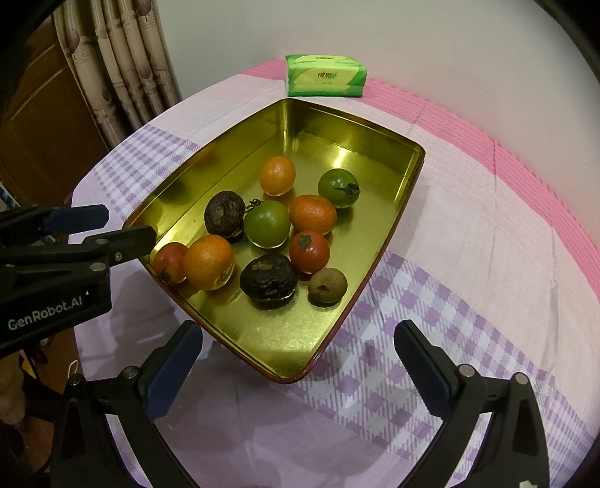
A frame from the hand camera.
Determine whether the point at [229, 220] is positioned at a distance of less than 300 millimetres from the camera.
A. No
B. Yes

B.

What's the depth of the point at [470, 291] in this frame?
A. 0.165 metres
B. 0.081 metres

A.

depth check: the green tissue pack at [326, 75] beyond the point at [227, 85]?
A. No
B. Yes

A.

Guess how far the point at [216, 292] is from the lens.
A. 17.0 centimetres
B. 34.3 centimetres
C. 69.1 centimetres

A.

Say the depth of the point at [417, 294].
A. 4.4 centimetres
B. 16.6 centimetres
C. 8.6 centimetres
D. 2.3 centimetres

B.

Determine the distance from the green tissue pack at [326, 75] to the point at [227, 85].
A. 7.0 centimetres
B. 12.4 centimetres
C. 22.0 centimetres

C.

